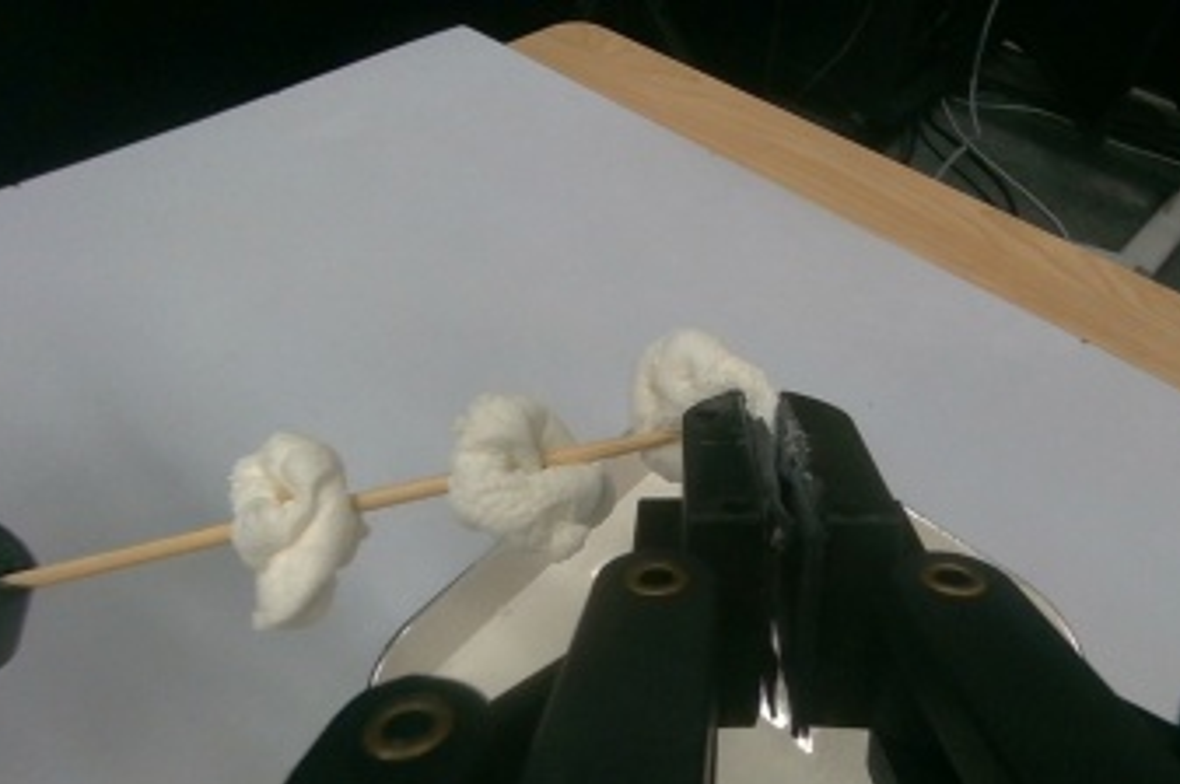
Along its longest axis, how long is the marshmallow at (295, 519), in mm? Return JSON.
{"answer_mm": 24}

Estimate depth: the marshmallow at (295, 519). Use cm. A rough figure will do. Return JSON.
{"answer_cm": 10}

